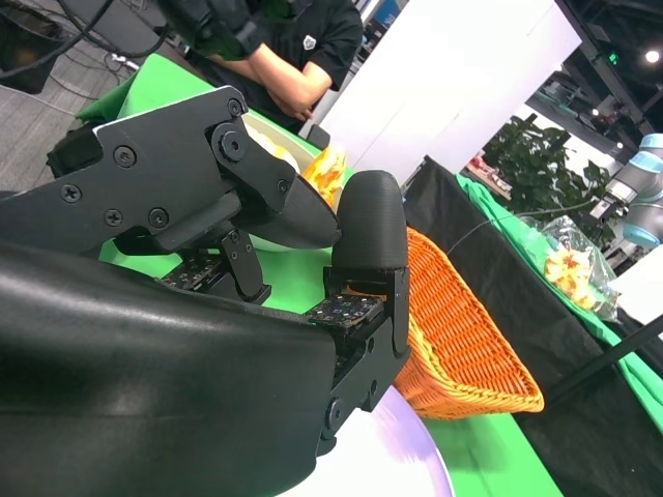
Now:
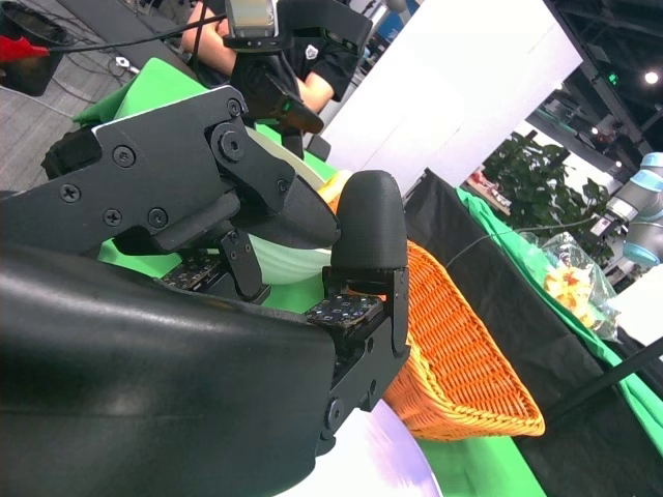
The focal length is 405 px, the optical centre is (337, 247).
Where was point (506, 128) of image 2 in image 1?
[505, 114]
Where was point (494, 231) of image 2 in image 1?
[494, 216]
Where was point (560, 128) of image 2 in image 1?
[561, 111]
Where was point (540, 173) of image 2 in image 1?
[540, 157]
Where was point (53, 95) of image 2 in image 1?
[51, 92]
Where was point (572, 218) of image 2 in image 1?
[573, 202]
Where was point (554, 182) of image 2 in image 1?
[555, 166]
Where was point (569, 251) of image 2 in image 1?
[568, 234]
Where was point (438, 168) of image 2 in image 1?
[438, 155]
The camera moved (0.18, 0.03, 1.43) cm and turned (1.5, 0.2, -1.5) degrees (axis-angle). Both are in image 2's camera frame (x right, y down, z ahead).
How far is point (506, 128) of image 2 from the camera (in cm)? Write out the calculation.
In image 1: (505, 114)
Lens distortion: small
With the camera's turn undone = (505, 114) rotated by (-1.5, -0.2, 1.5) degrees = (505, 130)
Shift in y = 130 - 128 = 2 px, too small to triangulate
Depth: about 262.9 cm
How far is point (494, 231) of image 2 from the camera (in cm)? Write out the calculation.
In image 1: (494, 216)
Lens distortion: small
With the camera's turn undone = (494, 216) rotated by (-1.5, -0.2, 1.5) degrees = (493, 231)
Shift in x = 493 - 494 = -1 px, too small to triangulate
Depth: about 113.4 cm
